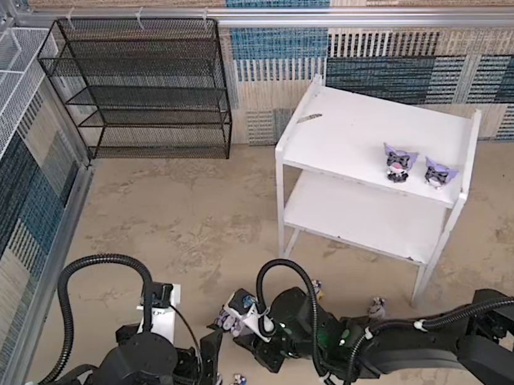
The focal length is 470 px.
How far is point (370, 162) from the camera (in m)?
0.748
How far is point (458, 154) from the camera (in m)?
0.755
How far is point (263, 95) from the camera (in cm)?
115.0
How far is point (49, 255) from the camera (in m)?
1.096
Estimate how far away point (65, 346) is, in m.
0.536
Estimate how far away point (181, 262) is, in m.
1.021
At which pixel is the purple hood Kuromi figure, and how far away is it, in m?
(436, 175), 0.680 m
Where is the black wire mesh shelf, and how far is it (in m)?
(136, 96), 1.140 m
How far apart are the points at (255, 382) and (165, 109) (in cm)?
69.0
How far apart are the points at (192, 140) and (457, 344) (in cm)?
91.5
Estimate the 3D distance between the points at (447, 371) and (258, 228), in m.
0.488
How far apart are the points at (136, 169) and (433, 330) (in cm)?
88.5
